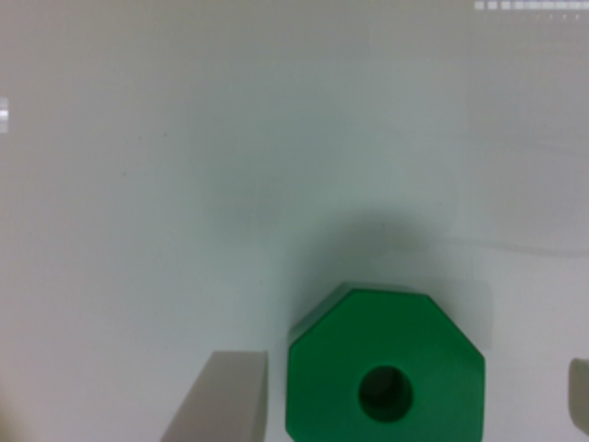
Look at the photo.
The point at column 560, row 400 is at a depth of 199mm.
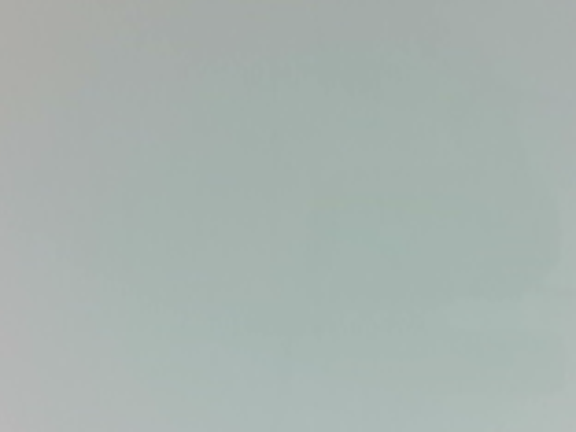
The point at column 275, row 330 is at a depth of 353mm.
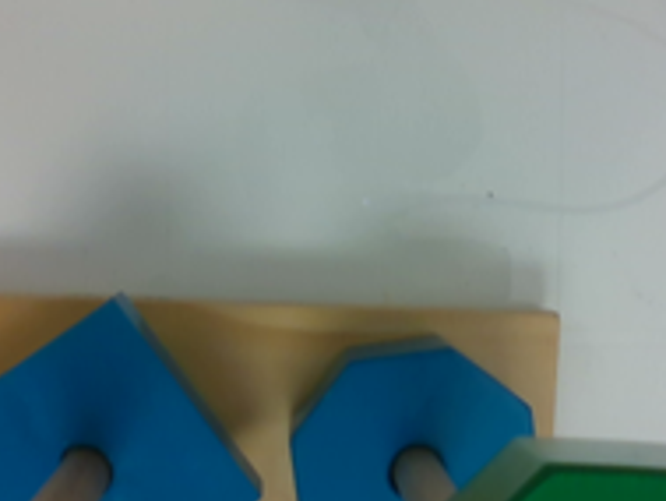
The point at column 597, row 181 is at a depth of 352mm.
